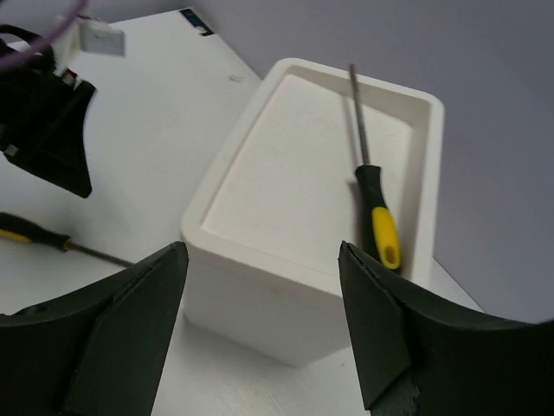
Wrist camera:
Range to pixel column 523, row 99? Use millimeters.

about 398 millimeters

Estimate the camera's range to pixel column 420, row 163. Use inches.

about 13.1 inches

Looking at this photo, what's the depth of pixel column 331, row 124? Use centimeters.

about 37.2 centimeters

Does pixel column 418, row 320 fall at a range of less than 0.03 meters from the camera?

no

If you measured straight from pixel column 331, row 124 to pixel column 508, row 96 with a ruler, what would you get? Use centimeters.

about 23.1 centimeters

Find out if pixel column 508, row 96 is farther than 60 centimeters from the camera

no

